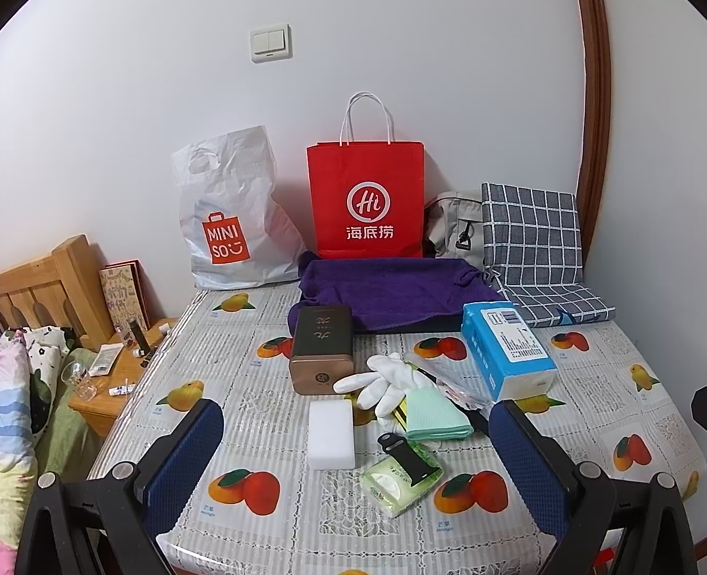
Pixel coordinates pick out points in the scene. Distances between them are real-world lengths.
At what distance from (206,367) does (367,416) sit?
0.265 metres

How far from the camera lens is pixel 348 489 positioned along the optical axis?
28.7 cm

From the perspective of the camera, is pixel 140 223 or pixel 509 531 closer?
pixel 509 531

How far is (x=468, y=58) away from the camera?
1.841 ft

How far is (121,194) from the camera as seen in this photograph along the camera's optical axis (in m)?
0.691

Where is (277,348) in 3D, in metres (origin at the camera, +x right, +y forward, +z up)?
(-0.121, 0.491, -0.096)

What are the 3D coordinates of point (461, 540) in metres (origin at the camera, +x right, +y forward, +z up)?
(0.106, 0.224, -0.244)

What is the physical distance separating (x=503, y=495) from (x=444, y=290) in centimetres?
41.8

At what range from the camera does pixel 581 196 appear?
70.1 cm

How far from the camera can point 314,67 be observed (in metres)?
0.578

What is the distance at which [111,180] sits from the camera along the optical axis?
666mm

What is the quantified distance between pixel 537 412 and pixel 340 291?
417 mm

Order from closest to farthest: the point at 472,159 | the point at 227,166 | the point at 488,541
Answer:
1. the point at 488,541
2. the point at 227,166
3. the point at 472,159

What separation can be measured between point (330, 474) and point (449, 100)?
0.750 m

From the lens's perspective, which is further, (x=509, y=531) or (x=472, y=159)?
(x=472, y=159)

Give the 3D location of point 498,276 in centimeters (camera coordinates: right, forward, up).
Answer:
(28.8, 59.1, 2.5)

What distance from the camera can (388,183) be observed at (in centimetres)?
60.9

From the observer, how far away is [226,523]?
0.800 ft

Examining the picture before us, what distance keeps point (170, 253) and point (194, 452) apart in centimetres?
86.1

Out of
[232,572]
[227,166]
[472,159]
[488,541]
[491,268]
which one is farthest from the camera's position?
[472,159]

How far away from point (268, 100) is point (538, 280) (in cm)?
71.7

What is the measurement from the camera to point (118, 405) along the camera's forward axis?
57.3 cm
